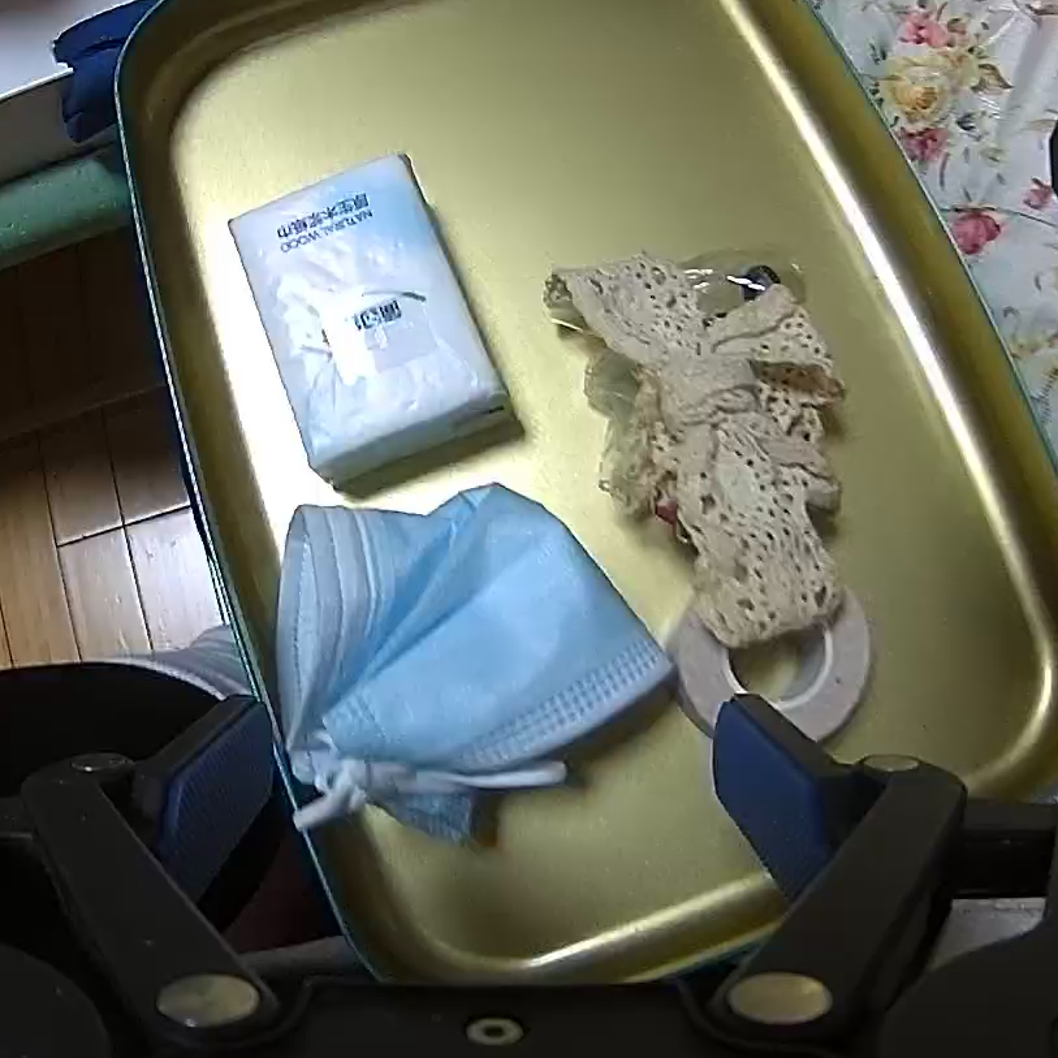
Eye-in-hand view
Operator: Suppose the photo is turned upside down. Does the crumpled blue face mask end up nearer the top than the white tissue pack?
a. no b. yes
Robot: b. yes
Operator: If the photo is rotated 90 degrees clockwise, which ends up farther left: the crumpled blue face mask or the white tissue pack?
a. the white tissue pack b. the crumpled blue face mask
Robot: b. the crumpled blue face mask
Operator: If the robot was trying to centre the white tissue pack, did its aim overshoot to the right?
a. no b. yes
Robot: b. yes
